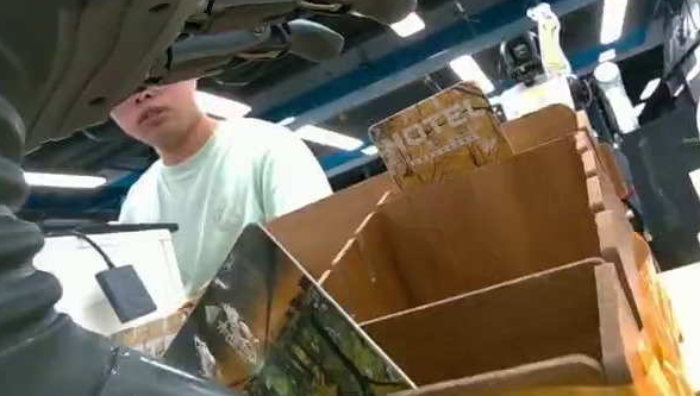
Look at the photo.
Question: Identify whichever of point (292, 310) and point (288, 181) lies farther from the camera. Reply in plain English.
Answer: Between point (292, 310) and point (288, 181), the one lying at greater depth is point (288, 181).

Question: Measured from the camera, is point (61, 263) farther than point (467, 240)? Write 1 for yes and 0 for no.
Answer: 1

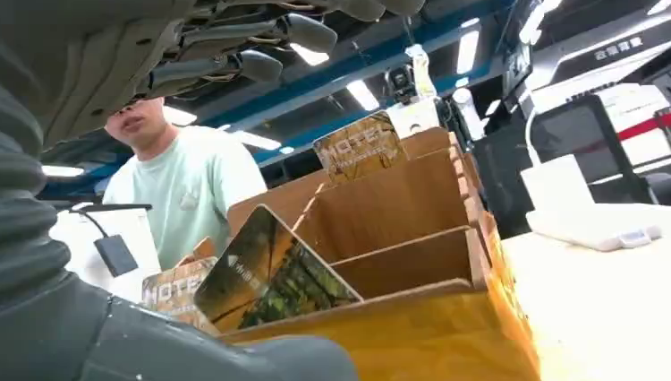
Question: Identify whichever of point (191, 146) and point (265, 310) lies farther from the camera. Reply in plain English.
Answer: Between point (191, 146) and point (265, 310), the one lying at greater depth is point (191, 146).

Question: Measured from the camera, is point (168, 175) farther than point (218, 286)? Write 1 for yes and 0 for no.
Answer: 1

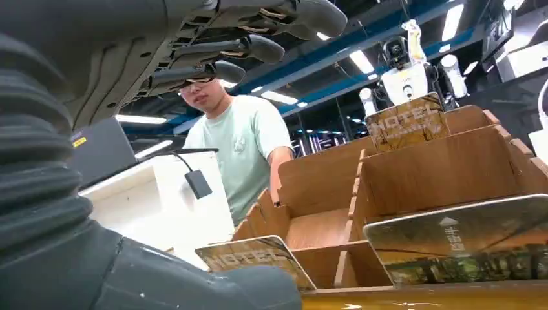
Question: Identify whichever of point (130, 203) and point (273, 220) lies farther from the camera. Reply in plain English.
Answer: Between point (130, 203) and point (273, 220), the one lying at greater depth is point (130, 203).

Question: Measured from the camera, is point (284, 213) farther than point (514, 285)? Write 1 for yes and 0 for no.
Answer: 1

